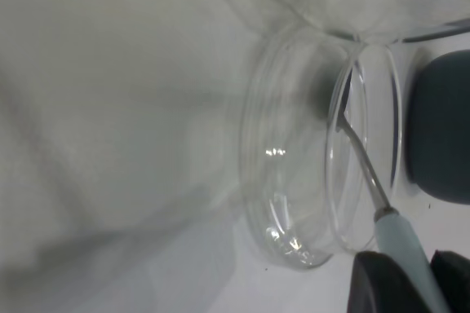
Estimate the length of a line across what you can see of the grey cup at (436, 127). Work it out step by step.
Physical size ≈ 8.8 cm
Edge pixels: (436, 58), (436, 197)
Apparent size = 197 − 58 = 139 px
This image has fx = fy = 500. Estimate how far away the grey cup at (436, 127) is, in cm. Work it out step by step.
Distance = focal length × physical size ÷ apparent size = 500 × 8.8 ÷ 139 = 31.7 cm
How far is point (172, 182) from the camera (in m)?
0.14
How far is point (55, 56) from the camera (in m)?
0.10
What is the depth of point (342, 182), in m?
0.23
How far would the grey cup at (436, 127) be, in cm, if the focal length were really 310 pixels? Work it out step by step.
Distance = focal length × physical size ÷ apparent size = 310 × 8.8 ÷ 139 = 19.6 cm
